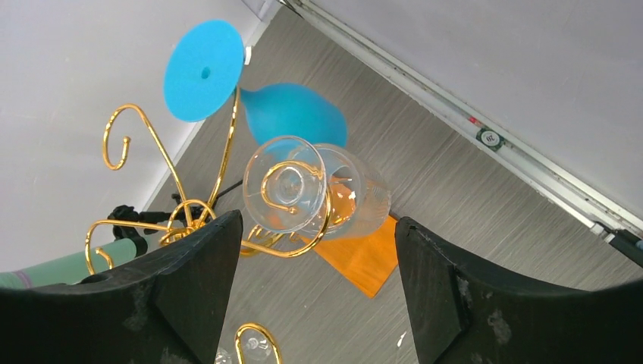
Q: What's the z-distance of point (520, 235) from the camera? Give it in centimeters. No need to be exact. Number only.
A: 43
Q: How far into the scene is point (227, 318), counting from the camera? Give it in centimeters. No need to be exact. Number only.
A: 62
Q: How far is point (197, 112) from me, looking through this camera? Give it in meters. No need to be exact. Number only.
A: 0.22
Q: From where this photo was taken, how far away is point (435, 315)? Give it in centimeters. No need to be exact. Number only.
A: 10
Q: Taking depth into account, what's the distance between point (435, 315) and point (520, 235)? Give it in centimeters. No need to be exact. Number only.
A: 41
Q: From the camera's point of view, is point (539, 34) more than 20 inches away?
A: No
